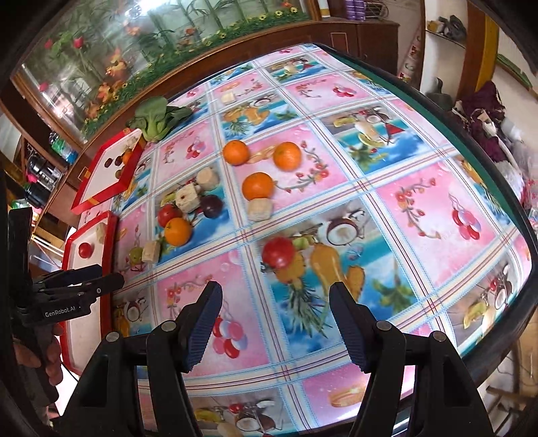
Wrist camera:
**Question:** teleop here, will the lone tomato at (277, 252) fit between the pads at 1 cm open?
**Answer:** No.

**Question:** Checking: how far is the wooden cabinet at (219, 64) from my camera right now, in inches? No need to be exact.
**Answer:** 36 in.

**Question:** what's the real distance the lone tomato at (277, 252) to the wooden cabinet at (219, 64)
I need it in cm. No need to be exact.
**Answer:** 130 cm.

